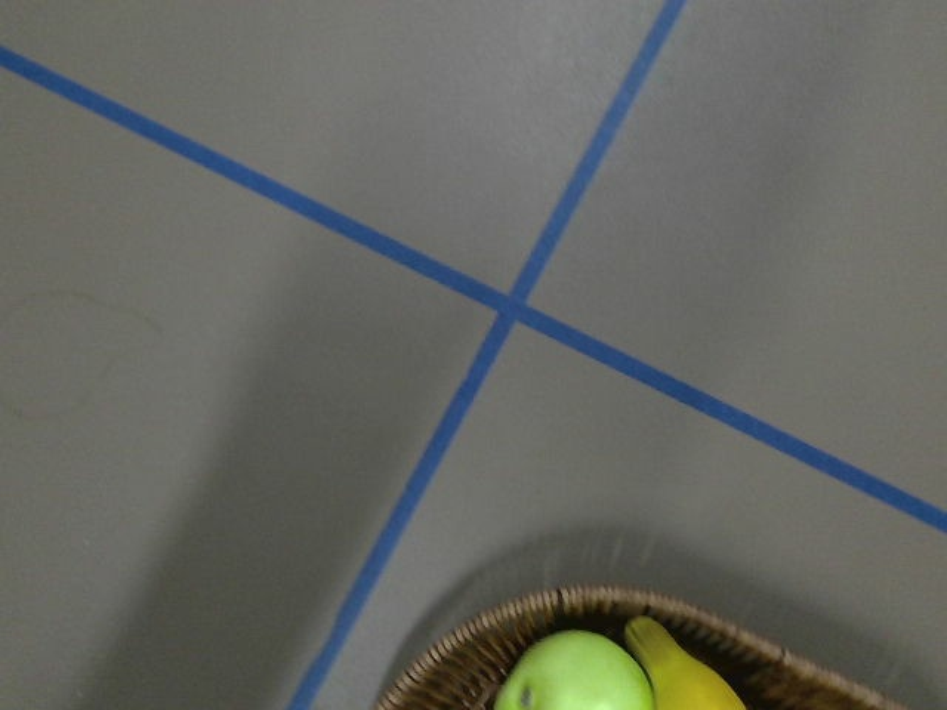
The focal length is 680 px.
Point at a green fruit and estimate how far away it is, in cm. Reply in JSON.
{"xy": [573, 672], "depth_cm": 28.9}
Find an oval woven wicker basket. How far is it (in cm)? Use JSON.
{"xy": [459, 673], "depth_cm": 31.8}
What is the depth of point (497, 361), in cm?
35.3
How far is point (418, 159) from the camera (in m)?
0.36
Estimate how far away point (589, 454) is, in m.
0.35
